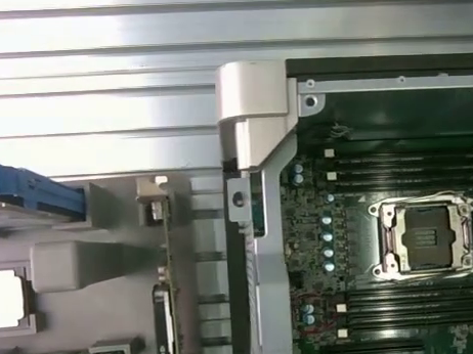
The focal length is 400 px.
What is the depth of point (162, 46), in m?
0.384
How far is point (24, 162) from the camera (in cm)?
37.7
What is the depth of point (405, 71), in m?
0.216
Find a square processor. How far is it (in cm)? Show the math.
Location: (424, 230)
Opposite edges: (380, 240), (471, 234)
Apparent size = sqrt((471 - 380)^2 + (240 - 234)^2) = 91 px
Real size: about 8.4 cm
Distance from the camera = focal length * real size / apparent size = 400 * 8.4 / 91 = 36.9 cm
